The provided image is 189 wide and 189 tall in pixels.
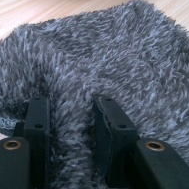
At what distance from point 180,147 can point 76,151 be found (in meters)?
0.05

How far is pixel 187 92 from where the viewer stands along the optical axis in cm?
13.4

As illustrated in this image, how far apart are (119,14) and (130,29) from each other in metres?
0.02

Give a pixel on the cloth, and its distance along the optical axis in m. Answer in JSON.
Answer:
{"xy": [149, 81], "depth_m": 0.134}

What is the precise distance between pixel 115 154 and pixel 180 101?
0.213 feet

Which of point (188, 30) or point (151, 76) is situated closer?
point (151, 76)

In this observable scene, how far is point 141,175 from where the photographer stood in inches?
2.65

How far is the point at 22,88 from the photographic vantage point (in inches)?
3.75

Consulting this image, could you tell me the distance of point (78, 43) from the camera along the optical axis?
13.4 centimetres

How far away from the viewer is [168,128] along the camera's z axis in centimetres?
11.5

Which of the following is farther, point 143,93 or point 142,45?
point 142,45

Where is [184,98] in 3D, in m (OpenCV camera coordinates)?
(0.048, 0.002, 0.130)

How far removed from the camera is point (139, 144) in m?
0.07

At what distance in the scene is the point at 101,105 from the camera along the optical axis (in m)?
0.09

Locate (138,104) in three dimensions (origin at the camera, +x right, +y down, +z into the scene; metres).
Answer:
(0.022, 0.005, 0.120)

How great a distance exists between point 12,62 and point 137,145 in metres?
0.07

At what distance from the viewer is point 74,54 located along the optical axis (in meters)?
0.13

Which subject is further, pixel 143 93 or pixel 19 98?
pixel 143 93
